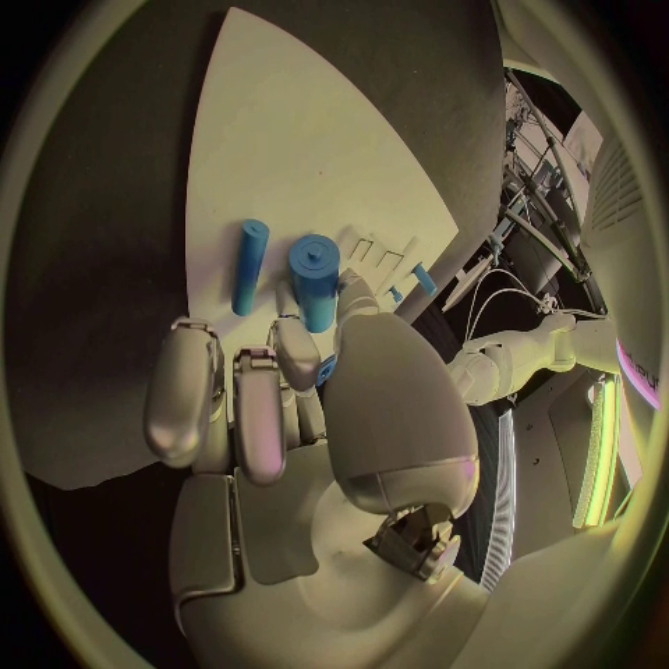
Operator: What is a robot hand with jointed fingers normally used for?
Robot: It is used for gripping and moving objects.
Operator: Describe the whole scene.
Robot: A grey robot hand with jointed fingers reaches toward a pale board with curved edges on a dark surface. Blue cylinders, one slim and one wide, stand on the board, with smaller blue pieces to the right. Cables, another pale robotic arm and a glowing yellow-green strip are visible on the right side.
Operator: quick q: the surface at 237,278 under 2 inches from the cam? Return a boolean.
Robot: false
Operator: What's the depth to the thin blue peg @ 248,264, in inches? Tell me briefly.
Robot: Looking through the camera, the thin blue peg @ 248,264 is about 3.6 inches away.
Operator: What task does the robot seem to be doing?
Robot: Handling blue parts on a board
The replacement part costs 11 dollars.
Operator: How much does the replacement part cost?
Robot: 11 dollars
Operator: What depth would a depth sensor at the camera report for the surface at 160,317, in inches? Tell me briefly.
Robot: The distance from the camera to the surface at 160,317 is 3.6 inches.
